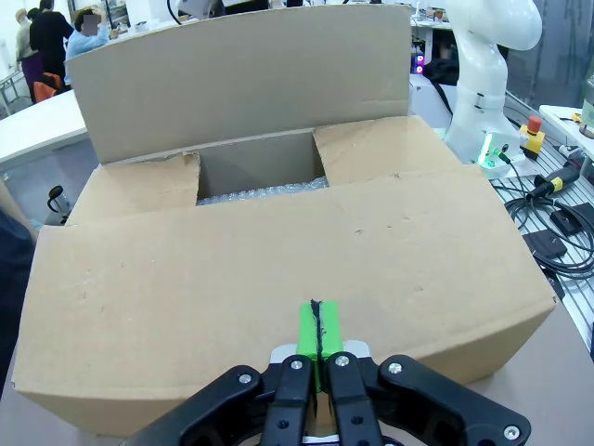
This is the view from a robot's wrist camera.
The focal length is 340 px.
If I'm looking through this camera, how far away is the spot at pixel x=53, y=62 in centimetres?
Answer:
Somewhere near 245.1 cm.
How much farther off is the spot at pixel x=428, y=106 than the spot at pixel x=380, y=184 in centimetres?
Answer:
Just about 157.6 cm.
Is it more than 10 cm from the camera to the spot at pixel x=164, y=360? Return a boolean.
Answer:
True
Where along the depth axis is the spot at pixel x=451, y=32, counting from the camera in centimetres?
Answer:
185.7 cm.
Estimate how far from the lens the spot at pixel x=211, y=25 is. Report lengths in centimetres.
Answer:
Roughly 26.5 cm from the viewpoint.
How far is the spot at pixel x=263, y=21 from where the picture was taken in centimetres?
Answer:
It's about 27.0 cm away.
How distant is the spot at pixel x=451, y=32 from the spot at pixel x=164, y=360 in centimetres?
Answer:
I'd say 248.6 cm.
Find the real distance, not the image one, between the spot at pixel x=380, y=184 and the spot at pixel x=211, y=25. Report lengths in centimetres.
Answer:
The distance is about 21.1 cm.
